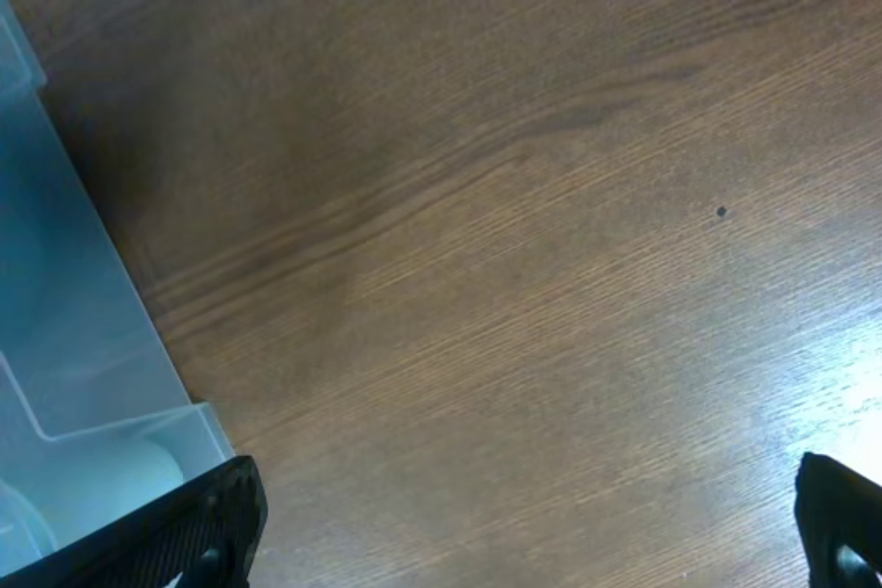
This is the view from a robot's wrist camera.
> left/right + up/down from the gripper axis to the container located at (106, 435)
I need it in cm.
20.7 to the left, 10.4 down
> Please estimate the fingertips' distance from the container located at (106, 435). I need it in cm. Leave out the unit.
26.9
